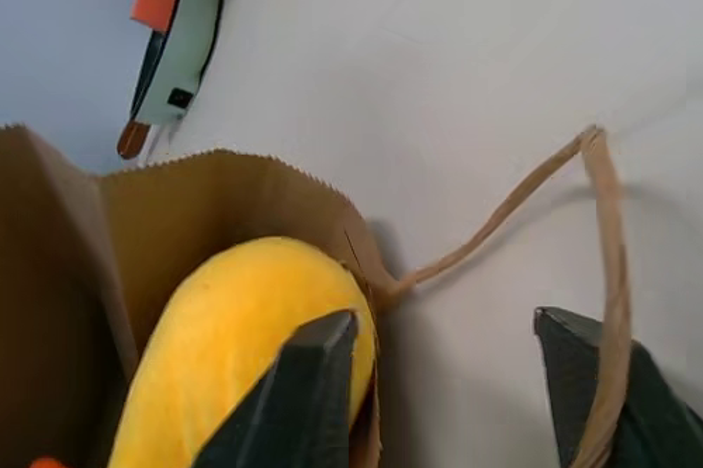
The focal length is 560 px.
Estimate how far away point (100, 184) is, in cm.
13.4
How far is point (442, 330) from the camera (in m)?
0.15
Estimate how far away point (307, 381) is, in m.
0.07
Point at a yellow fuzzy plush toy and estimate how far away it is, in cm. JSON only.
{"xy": [229, 316], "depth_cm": 12.4}
